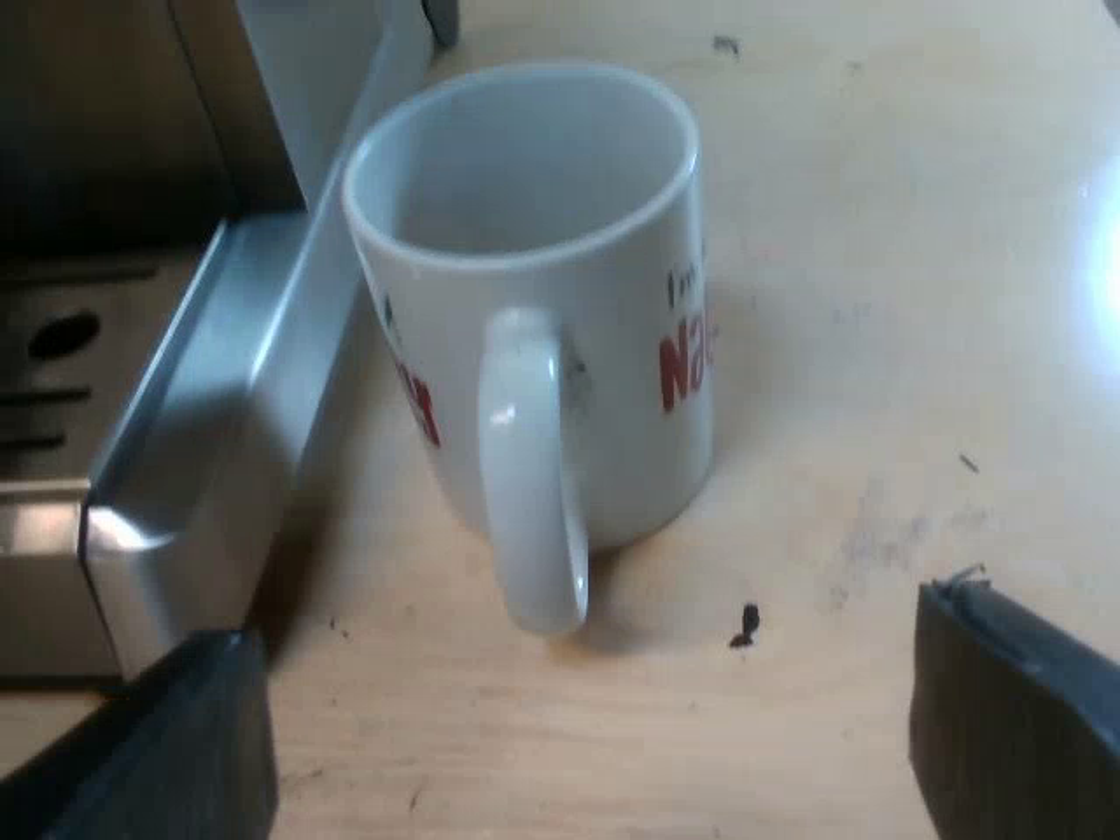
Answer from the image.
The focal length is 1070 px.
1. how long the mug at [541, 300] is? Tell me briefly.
Maybe 4.9 inches.
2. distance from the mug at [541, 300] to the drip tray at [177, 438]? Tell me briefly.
Somewhere around 3.8 inches.
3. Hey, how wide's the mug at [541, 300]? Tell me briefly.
3.0 inches wide.
